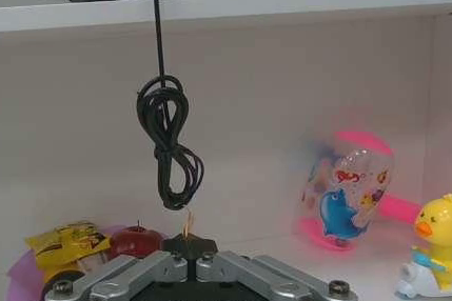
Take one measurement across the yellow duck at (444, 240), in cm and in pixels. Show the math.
Actual size ≈ 11.8 cm
Edges: (440, 296), (449, 194)
Size in pixels = √((449 − 440)² + (296 − 194)²) = 102 px
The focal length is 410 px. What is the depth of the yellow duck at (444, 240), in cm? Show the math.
Depth = focal length × actual size ÷ size in pixels = 410 × 11.8 ÷ 102 = 47.4 cm
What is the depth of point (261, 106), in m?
0.611
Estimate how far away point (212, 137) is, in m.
0.610
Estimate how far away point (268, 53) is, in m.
0.594
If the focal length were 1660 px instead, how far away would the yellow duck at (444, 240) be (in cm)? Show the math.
Depth = focal length × actual size ÷ size in pixels = 1660 × 11.8 ÷ 102 = 192.0 cm
